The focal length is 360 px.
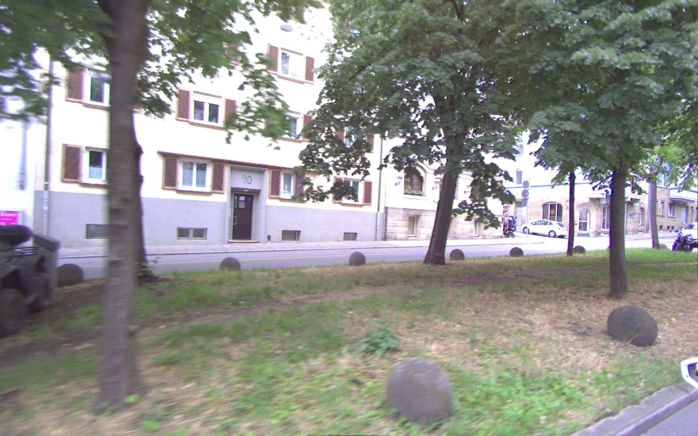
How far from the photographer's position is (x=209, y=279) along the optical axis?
651 centimetres

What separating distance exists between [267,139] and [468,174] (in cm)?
320

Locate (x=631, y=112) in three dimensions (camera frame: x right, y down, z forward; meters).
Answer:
(3.23, -1.20, 4.13)

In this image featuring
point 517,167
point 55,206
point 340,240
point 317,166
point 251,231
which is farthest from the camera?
point 517,167

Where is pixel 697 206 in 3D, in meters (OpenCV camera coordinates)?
(46.42, -1.79, 48.01)

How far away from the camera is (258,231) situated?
18084 mm

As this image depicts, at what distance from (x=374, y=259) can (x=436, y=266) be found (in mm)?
2815

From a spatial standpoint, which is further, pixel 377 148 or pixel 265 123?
pixel 377 148

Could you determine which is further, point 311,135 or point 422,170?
point 422,170

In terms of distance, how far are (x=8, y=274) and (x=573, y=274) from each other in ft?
32.0

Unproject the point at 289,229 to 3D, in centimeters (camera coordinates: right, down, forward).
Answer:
(-338, 46, 1934)

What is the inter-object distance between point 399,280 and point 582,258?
7.67 meters

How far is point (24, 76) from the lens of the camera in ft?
7.28

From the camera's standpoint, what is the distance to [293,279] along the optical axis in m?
6.48

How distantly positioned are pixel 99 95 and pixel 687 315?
7.62 m

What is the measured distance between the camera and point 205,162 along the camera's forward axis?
661 inches

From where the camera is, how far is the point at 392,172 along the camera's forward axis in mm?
22163

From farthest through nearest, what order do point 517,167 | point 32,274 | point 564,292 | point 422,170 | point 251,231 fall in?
point 517,167 → point 422,170 → point 251,231 → point 564,292 → point 32,274

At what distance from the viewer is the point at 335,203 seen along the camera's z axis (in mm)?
20124

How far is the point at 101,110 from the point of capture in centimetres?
251

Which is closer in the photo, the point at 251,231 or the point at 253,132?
the point at 253,132

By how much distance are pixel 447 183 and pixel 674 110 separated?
5.70m

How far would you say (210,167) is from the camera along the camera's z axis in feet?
54.8
